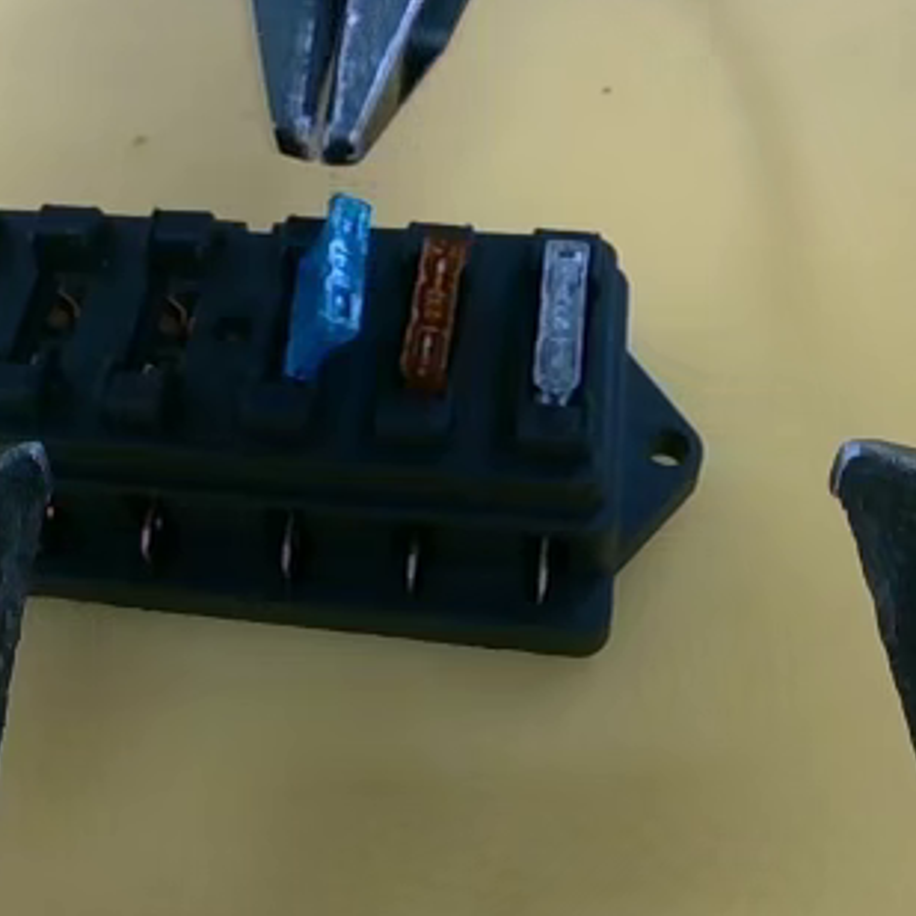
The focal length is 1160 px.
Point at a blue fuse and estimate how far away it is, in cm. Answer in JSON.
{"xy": [324, 312], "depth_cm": 12.5}
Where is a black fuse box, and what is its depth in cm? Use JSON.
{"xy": [351, 499], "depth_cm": 12.6}
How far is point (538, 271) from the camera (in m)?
0.130
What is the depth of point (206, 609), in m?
0.139
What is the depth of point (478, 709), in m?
0.133
